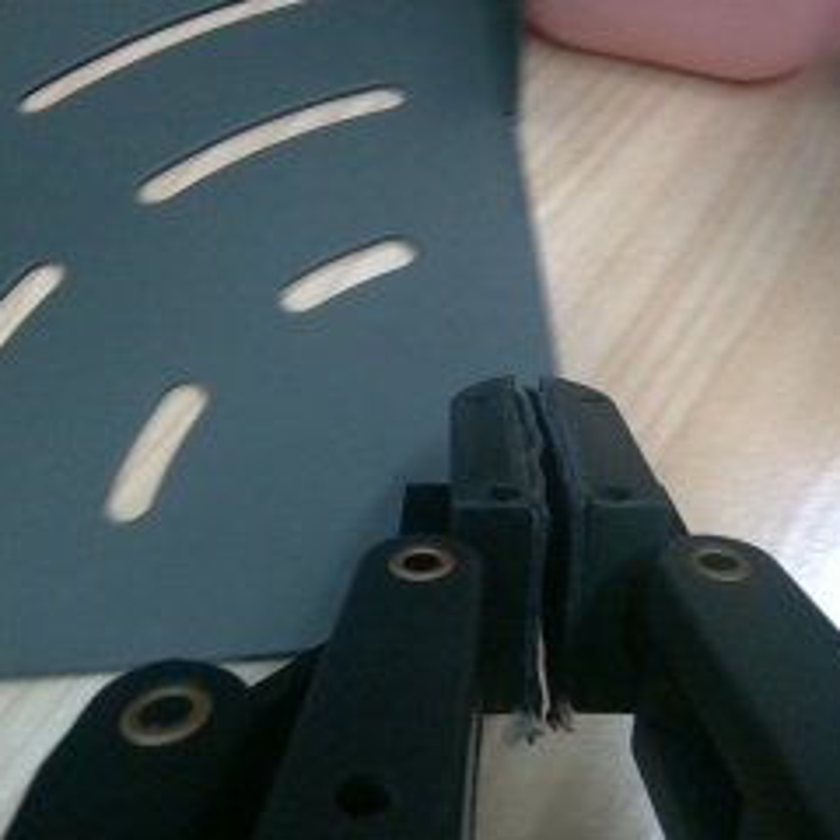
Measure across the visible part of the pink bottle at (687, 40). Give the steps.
Physical size: about 5.5 cm
Edges: (558, 40), (831, 40)
Size in the image = 831 - 558 = 273 px
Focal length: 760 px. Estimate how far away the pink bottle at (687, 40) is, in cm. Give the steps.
Depth = focal length * physical size / size in the image = 760 * 5.5 / 273 = 15.3 cm
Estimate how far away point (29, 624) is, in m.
0.10
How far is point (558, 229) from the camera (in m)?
0.14
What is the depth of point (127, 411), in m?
0.12
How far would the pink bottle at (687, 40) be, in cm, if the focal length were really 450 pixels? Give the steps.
Depth = focal length * physical size / size in the image = 450 * 5.5 / 273 = 9.1 cm
